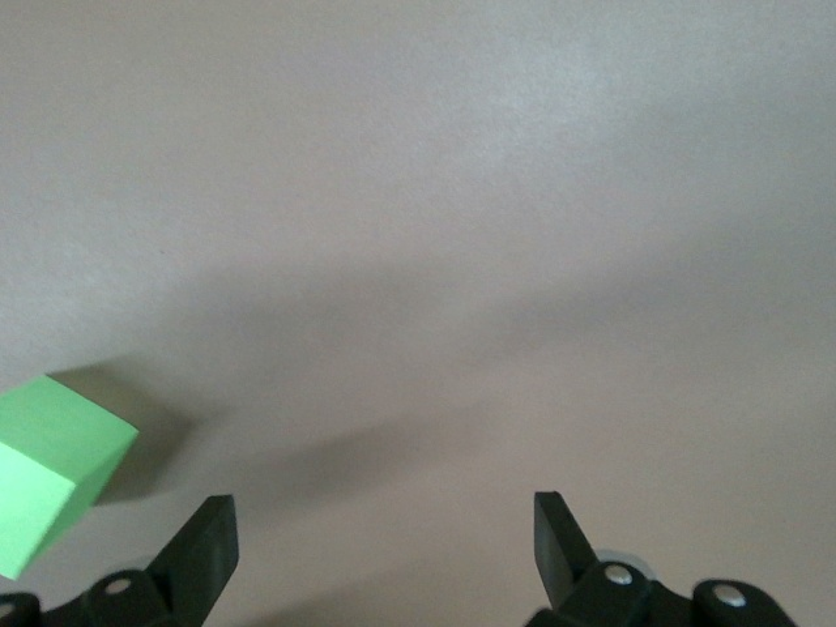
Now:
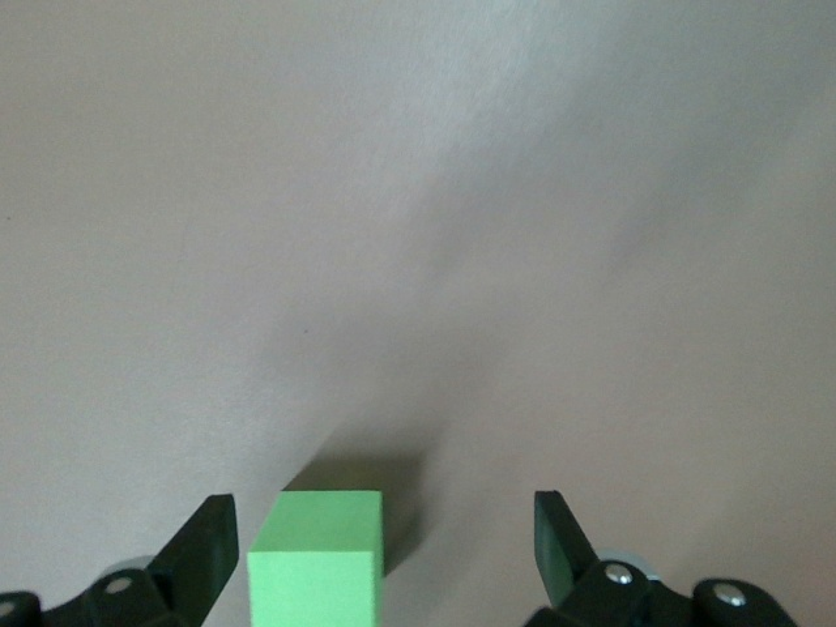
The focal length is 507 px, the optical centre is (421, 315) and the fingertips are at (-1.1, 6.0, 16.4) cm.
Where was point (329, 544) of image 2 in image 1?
[42, 455]
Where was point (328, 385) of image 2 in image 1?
[149, 310]
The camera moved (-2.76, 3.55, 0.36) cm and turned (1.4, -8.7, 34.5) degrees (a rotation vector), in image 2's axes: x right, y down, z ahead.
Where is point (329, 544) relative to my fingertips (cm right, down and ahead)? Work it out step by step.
Same point in image 1: (42, 455)
Lens distortion: small
With the camera's turn undone = (42, 455) rotated by (-1.4, 8.7, -34.5) degrees = (277, 613)
Shift in y = 613 - 544 = 69 px
Pixels from centre = 613 - 315 = 298 px
Depth = (focal length * move down - pixels from centre * move ahead) / shift = (507 * 3.55 - 298 * 0.36) / 69 = (1799.85 - 107.28) / 69 = 1692.57 / 69 = 24.5 cm
Right of the camera = (x - centre x) * depth / focal length = (329 - 421) * 24.5 / 507 = -4.4 cm
Down from the camera = (y - centre y) * depth / focal length = (544 - 315) * 24.5 / 507 = 11.1 cm
From the fingertips = (right, down, depth) - fingertips = (-4.4, 11.1, 24.5) - (-1.1, 6.0, 16.4) = (-3.3, 5.1, 8.1) cm
Between the fingers? no
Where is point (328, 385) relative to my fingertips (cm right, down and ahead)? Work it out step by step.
Same point in image 1: (149, 310)
Lens distortion: small
With the camera's turn undone = (149, 310) rotated by (-1.4, 8.7, -34.5) degrees = (281, 446)
Shift in y = 446 - 385 = 61 px
Pixels from centre = 446 - 315 = 131 px
Depth = (focal length * move down - pixels from centre * move ahead) / shift = (507 * 3.55 - 131 * 0.36) / 61 = (1799.85 - 47.16) / 61 = 1752.69 / 61 = 28.7 cm
Right of the camera = (x - centre x) * depth / focal length = (328 - 421) * 28.7 / 507 = -5.3 cm
Down from the camera = (y - centre y) * depth / focal length = (385 - 315) * 28.7 / 507 = 4.0 cm
From the fingertips = (right, down, depth) - fingertips = (-5.3, 4.0, 28.7) - (-1.1, 6.0, 16.4) = (-4.2, -2.0, 12.3) cm
Between the fingers? no
